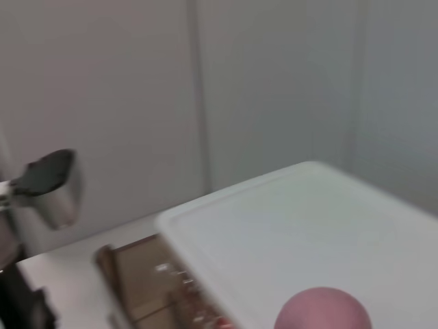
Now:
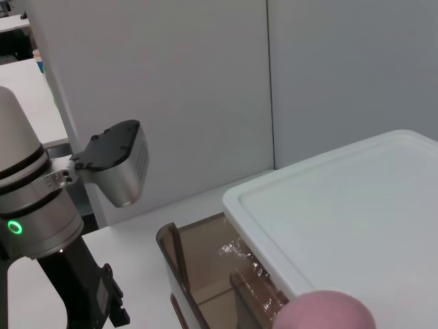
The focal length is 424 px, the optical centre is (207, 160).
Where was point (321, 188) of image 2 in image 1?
[245, 209]
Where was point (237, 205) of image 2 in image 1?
[170, 227]
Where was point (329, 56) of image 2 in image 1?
[255, 92]
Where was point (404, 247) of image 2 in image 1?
[312, 258]
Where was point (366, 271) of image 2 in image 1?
[281, 281]
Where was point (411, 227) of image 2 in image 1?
[318, 241]
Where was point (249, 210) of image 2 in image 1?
[181, 230]
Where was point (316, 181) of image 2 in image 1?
[241, 203]
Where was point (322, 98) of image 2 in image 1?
[250, 129]
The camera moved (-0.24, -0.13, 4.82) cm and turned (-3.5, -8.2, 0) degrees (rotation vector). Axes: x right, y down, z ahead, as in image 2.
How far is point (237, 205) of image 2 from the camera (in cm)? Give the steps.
In image 1: (170, 227)
Lens distortion: small
With the camera's turn undone = (170, 227) rotated by (3.5, 8.2, 0) degrees = (231, 201)
Shift in x = 231 - 237 = -6 px, too small to triangulate
Depth by eye ≈ 42.9 cm
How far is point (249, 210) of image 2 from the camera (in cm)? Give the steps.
In image 1: (181, 230)
Lens distortion: small
With the camera's turn undone = (181, 230) rotated by (3.5, 8.2, 0) degrees = (242, 204)
Shift in x = 242 - 249 = -7 px, too small to triangulate
Depth by eye ≈ 42.7 cm
